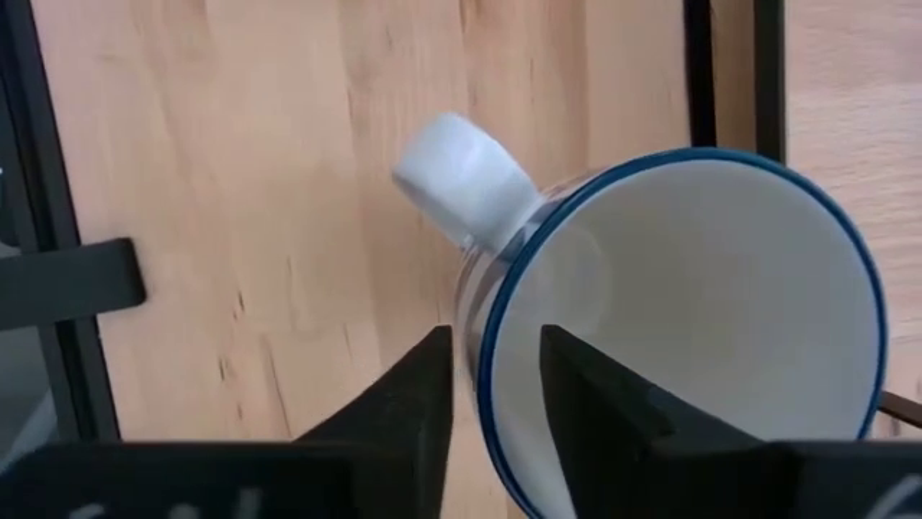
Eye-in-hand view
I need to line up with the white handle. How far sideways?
0.009 meters to the left
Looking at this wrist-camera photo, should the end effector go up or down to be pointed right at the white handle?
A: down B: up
B: up
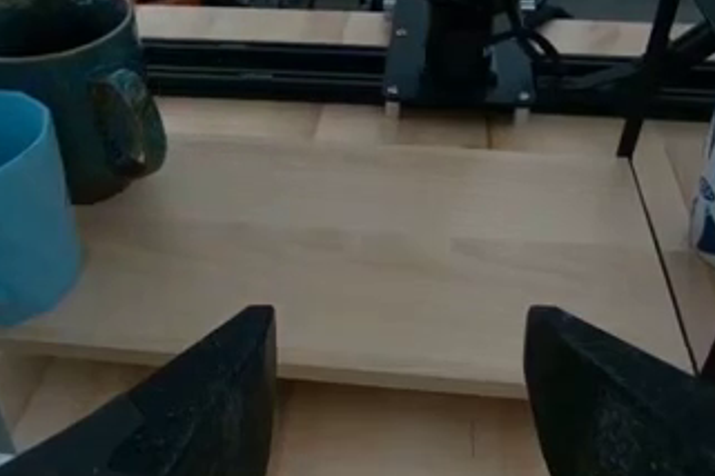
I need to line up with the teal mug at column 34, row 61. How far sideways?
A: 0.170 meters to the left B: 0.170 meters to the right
A: 0.170 meters to the left
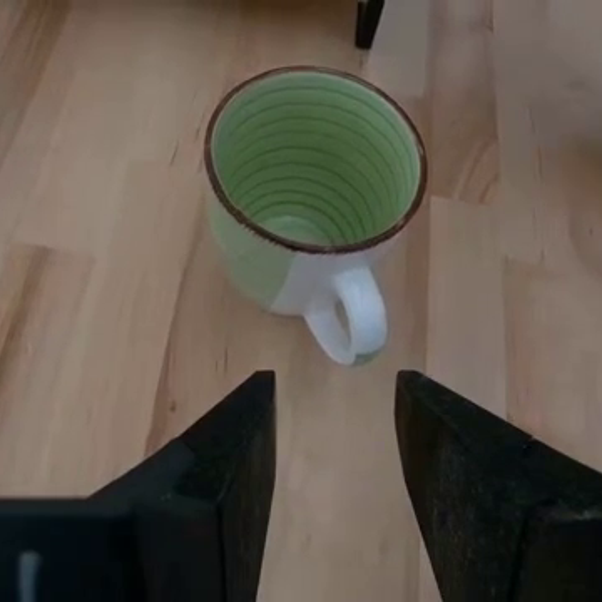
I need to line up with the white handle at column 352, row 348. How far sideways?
0.012 meters to the right
